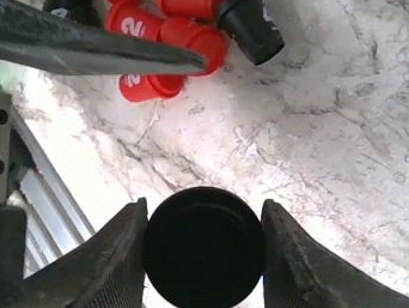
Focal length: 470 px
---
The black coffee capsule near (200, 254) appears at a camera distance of 133 millimeters.
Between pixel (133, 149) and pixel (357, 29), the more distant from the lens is pixel (133, 149).
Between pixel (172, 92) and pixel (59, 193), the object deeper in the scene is pixel (59, 193).
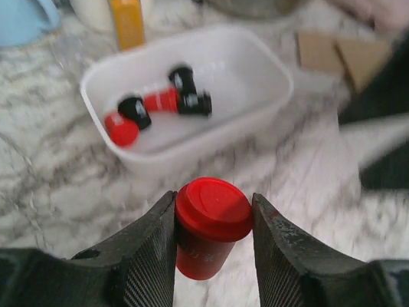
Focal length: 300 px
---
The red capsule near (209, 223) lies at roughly 122 millimeters from the camera.
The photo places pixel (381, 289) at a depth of 38 millimeters.
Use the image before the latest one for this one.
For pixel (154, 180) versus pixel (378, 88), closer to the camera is pixel (378, 88).
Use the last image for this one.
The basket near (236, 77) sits 465 millimeters from the camera.
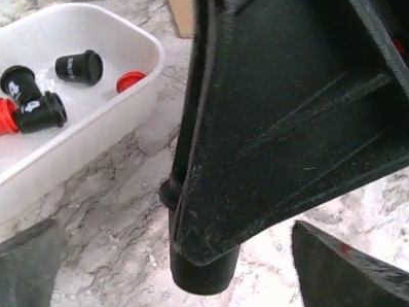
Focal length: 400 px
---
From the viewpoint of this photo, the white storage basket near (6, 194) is 291 millimeters away.
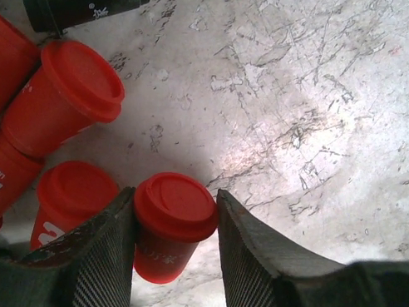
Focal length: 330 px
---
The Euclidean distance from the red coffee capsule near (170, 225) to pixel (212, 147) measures 50 millimeters.
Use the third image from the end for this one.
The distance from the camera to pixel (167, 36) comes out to 514 millimeters.
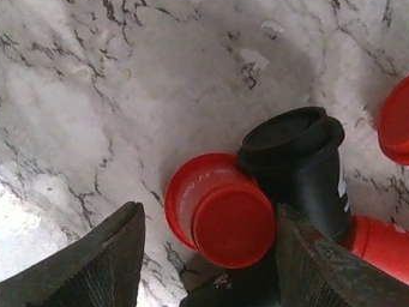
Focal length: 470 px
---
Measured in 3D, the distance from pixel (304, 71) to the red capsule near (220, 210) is 68 millimeters.
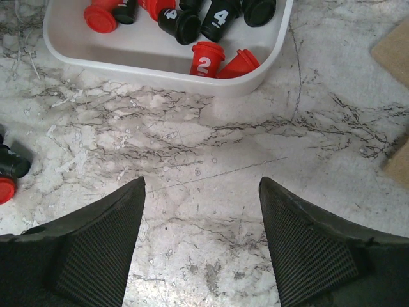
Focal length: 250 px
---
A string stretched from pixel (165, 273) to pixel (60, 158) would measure 186 millimeters.
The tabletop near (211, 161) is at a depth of 270 millimeters.
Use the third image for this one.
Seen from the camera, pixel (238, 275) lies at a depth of 308 millimeters.
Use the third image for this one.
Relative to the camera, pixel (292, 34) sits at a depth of 107 millimeters.
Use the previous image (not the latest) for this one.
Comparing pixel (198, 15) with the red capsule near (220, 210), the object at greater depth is pixel (198, 15).
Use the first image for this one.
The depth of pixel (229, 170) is 326 millimeters.
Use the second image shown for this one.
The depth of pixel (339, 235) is 340 millimeters.
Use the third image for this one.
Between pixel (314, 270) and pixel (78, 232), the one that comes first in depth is pixel (314, 270).
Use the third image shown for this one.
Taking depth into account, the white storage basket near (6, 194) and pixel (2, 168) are 76 millimeters apart.
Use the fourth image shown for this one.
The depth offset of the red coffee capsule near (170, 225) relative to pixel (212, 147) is -36 millimeters.
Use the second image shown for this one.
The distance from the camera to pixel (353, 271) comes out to 39 millimeters.
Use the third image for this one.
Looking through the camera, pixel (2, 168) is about 356 millimeters away.
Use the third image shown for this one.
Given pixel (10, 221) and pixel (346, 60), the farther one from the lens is pixel (10, 221).
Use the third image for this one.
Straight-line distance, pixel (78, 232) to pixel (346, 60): 270 millimeters.
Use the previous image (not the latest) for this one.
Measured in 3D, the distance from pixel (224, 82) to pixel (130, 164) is 46 millimeters.
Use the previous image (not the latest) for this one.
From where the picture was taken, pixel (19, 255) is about 172 millimeters away.
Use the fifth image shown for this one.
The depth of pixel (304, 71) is 173 millimeters.
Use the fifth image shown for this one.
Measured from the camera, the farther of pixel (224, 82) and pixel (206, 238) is pixel (224, 82).
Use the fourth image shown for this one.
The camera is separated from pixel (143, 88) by 145 millimeters.
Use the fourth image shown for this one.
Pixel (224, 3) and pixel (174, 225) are 94 millimeters apart.
